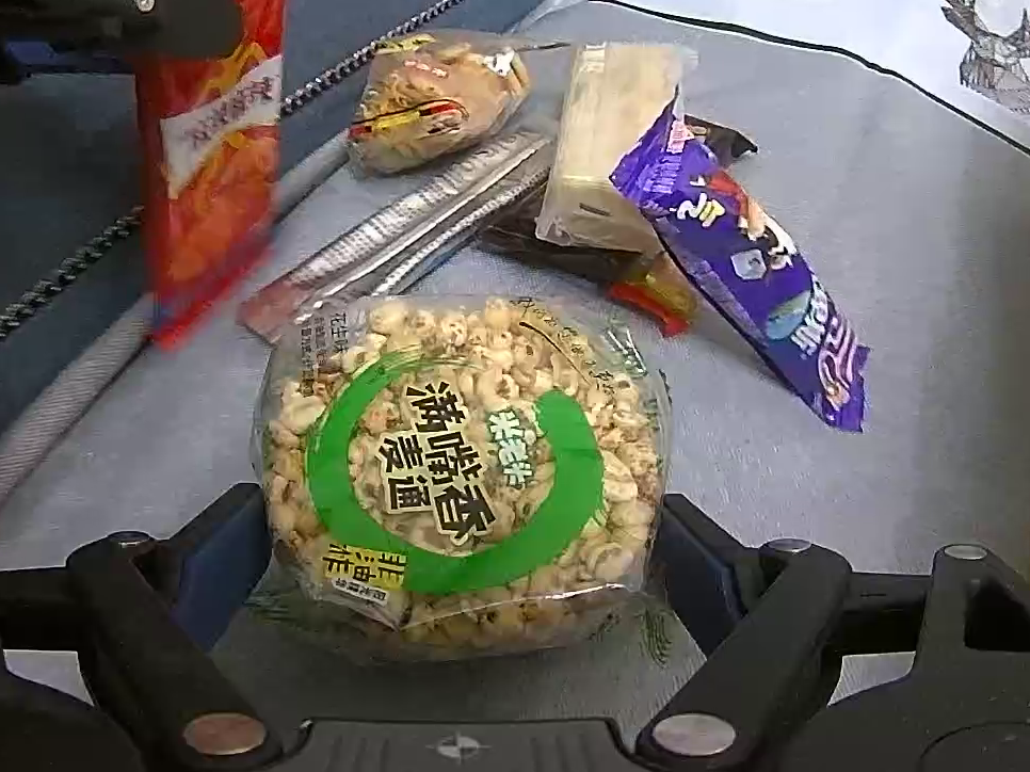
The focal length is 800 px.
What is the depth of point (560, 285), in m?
0.267
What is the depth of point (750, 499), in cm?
20.5
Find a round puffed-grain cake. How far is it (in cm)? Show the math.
Position in the image: (462, 471)
Endpoints: (261, 477), (666, 477)
Span in the image = 666 - 261 = 405 px
Physical span ~ 6.7 cm
Depth = focal length * physical span / span in the image = 800 * 6.7 / 405 = 13.2 cm
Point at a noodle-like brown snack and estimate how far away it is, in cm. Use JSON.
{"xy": [436, 96], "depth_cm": 29.4}
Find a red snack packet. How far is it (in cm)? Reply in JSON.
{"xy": [216, 113], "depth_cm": 19.7}
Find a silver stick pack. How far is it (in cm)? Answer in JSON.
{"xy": [416, 226], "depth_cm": 28.4}
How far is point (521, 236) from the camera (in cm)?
27.8
